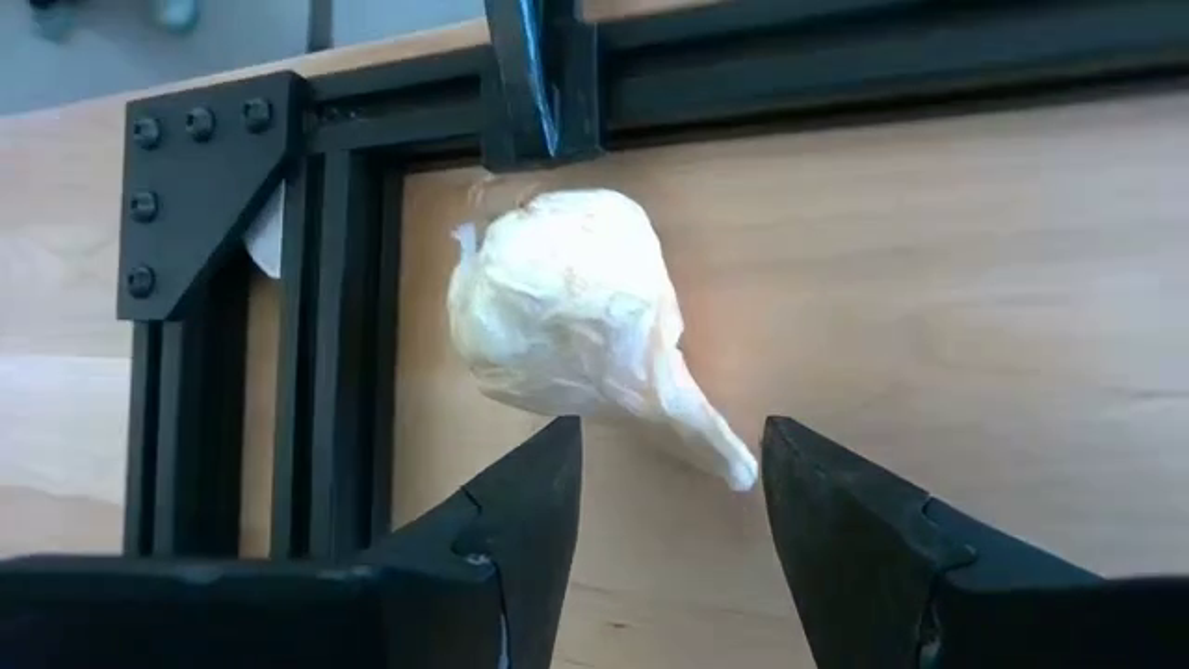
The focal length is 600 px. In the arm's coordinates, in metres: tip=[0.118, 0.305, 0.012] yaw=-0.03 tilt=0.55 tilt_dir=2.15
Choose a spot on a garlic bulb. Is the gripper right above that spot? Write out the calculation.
Garlic bulb: at (567, 335)
Spot straight below the gripper: (660, 444)
Gap right in the image ≈ -0.011 m
Gap up in the image ≈ 0.019 m
Image right, in the arm's axes = (cos(yaw), sin(yaw)) = (cos(-0.03), sin(-0.03)) = (1.000, -0.030)
Image up, in the arm's axes = (-sin(yaw), cos(yaw)) = (0.030, 1.000)
Move = gap right × image right + gap up × image up = -0.011 × (1.000, -0.030) + 0.019 × (0.030, 1.000) = (-0.010, 0.019) m
Target = tip + move = (0.118, 0.305) + (-0.010, 0.019) = (0.108, 0.324) m
Length of the move = √((-0.010)² + 0.019²) = 0.021 m
Lined up (within 0.02 m)? 0.021 ≥ 0.02, so no
